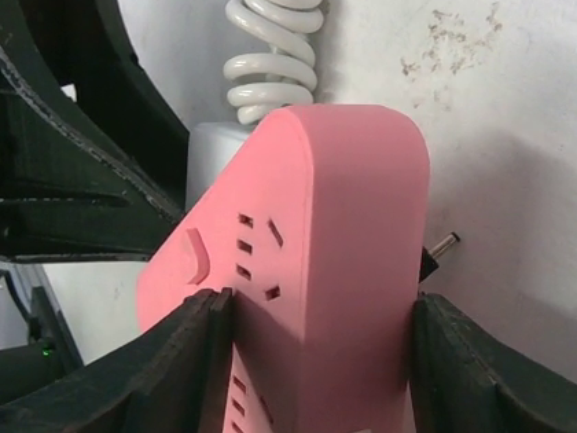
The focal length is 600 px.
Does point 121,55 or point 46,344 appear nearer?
point 121,55

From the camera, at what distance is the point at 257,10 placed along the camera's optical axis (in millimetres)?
205

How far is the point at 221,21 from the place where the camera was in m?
0.283

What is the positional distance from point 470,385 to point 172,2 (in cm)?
29.1

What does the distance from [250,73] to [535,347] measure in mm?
127

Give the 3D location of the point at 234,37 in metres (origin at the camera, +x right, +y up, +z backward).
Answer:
(-0.024, 0.081, -0.274)

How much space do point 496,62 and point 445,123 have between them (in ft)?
0.076

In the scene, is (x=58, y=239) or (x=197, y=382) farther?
(x=58, y=239)

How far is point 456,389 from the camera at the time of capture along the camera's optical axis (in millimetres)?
94

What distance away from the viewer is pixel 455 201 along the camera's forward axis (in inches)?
6.78

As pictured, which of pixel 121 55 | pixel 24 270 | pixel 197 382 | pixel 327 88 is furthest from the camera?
pixel 24 270

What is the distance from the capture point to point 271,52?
20.5 centimetres

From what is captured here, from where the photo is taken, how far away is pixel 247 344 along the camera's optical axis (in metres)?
0.137

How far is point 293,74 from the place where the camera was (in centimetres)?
20.7

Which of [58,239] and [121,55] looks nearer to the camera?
[58,239]

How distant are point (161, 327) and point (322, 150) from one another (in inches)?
1.79

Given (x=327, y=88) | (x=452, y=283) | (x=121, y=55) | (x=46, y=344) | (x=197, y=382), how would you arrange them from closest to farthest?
(x=197, y=382)
(x=452, y=283)
(x=327, y=88)
(x=121, y=55)
(x=46, y=344)

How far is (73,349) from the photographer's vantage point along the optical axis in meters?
0.542

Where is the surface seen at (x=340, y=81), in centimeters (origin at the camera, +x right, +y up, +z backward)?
(1.9, 4.8, -21.3)

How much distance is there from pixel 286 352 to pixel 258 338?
1.2cm

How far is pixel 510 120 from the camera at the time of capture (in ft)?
0.510

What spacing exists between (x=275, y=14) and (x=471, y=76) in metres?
0.073

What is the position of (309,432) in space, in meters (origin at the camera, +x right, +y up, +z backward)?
(0.005, -0.045, -0.123)
